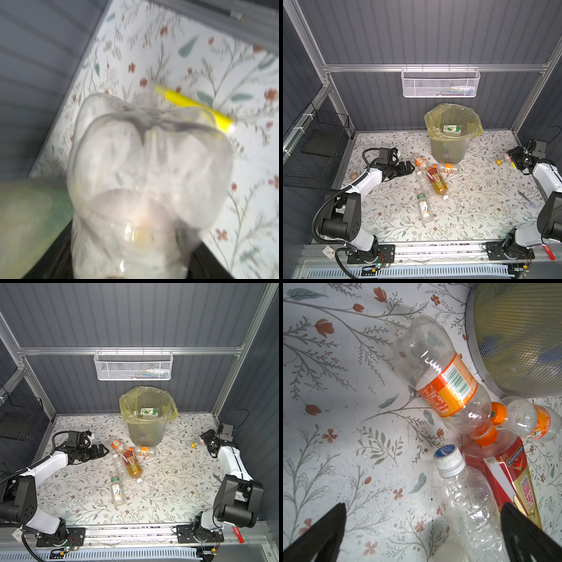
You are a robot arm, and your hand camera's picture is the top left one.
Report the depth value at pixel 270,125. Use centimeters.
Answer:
roughly 18.0 cm
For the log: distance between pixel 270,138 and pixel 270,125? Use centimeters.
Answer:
roughly 1.3 cm
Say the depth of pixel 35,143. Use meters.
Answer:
roughly 0.465 m
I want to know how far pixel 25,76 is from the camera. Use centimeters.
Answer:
roughly 33.7 cm
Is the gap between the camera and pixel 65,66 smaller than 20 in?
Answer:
yep
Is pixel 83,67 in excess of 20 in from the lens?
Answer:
nope
